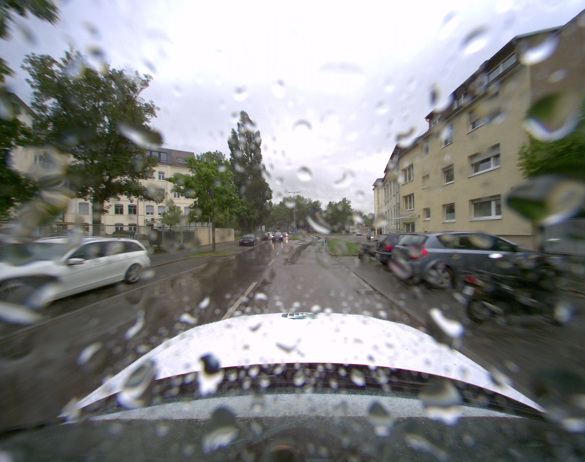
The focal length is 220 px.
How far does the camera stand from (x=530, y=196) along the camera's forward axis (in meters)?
9.26

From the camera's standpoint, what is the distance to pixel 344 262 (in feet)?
34.0

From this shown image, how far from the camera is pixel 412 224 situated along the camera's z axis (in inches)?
814

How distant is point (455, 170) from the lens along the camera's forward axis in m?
14.4

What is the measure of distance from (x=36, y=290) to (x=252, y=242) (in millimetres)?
19695

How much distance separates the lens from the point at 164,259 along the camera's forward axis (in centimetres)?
1212

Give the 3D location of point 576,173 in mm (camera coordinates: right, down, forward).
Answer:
(9423, -1879, 7371)

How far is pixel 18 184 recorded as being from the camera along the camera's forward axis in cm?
1220

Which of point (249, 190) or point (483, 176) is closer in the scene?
point (483, 176)

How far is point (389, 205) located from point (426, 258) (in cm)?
2865

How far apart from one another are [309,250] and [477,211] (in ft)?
35.3

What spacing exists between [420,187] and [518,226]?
8960 mm

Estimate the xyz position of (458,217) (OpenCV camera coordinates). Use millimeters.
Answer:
(10536, -787, 14211)

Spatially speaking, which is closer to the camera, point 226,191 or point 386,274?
point 386,274

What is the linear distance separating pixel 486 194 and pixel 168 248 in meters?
21.2

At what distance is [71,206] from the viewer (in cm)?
3893

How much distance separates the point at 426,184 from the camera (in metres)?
18.2

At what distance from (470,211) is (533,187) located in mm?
3655

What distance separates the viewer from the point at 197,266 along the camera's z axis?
33.3 ft

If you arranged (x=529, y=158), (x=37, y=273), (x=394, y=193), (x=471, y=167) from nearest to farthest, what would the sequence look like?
1. (x=37, y=273)
2. (x=529, y=158)
3. (x=471, y=167)
4. (x=394, y=193)

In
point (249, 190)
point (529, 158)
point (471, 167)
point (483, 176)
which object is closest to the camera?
point (529, 158)

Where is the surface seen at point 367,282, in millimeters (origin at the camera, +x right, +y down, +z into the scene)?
(2058, 1520, 6382)

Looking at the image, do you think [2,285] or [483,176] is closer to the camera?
[2,285]
